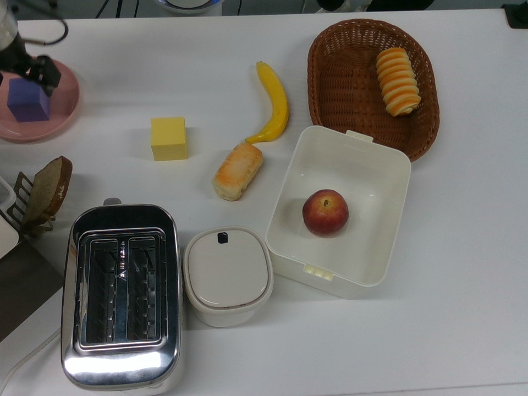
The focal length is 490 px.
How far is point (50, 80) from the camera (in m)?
0.807
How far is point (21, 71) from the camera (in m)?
0.791
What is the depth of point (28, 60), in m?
0.780
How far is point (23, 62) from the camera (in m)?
0.773
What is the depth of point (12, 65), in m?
0.753
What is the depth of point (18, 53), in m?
0.748
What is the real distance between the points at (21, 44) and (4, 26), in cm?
7.5
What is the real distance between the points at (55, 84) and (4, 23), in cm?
15.7
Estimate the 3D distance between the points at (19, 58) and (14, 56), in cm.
1.4
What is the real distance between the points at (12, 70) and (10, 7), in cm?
10.9
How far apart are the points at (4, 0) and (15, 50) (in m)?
0.085
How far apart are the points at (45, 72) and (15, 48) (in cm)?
6.3
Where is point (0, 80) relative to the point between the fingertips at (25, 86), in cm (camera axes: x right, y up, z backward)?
-4.2, 0.9, 0.4
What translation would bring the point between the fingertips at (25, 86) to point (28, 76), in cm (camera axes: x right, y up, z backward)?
3.6, -0.1, 7.2
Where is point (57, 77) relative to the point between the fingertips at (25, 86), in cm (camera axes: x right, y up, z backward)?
7.5, 0.4, 4.8
